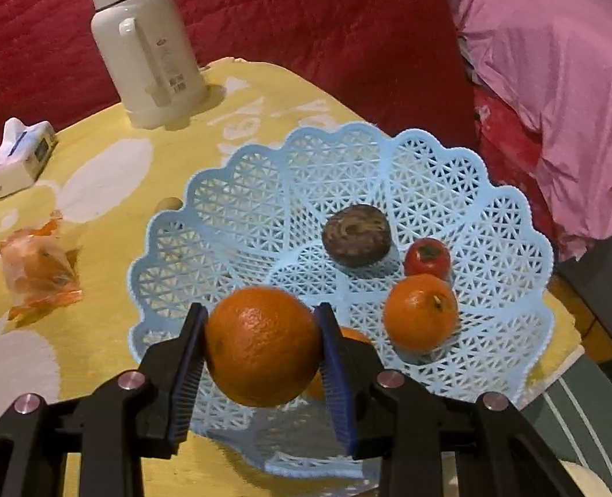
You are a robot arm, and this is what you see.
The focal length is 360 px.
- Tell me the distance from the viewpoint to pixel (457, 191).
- About 208 mm
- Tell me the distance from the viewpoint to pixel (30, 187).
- About 390 mm
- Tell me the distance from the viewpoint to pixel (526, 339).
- About 127 mm
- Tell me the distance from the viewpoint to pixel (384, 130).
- About 1044 mm
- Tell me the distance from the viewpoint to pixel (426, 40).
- About 936 mm
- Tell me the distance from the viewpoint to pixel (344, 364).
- About 90 mm
